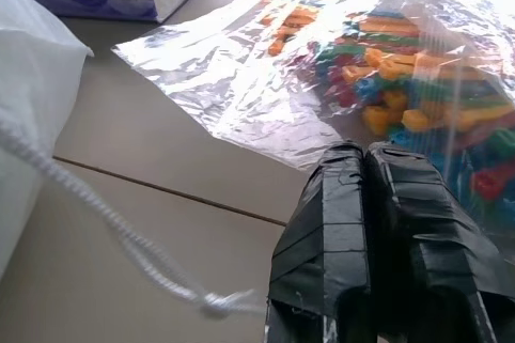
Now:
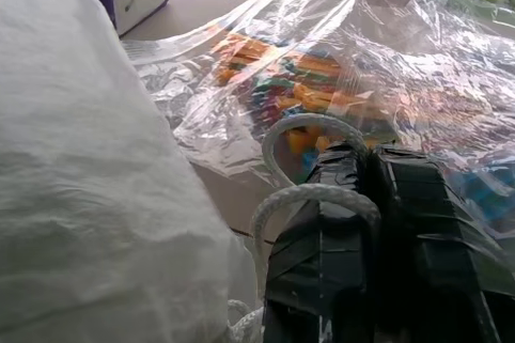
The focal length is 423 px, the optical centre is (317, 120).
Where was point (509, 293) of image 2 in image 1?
on the gripper
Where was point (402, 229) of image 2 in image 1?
on the gripper
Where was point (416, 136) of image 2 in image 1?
out of view
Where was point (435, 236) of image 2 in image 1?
on the gripper
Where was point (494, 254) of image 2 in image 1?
on the gripper
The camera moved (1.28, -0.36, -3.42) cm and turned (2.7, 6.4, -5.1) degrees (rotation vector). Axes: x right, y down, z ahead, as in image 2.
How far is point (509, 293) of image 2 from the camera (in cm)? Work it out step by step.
In image 1: it moves with the camera, so can't triangulate
Depth ≈ 5.6 cm
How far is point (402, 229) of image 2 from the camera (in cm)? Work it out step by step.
In image 1: it moves with the camera, so can't triangulate
Depth ≈ 6.3 cm
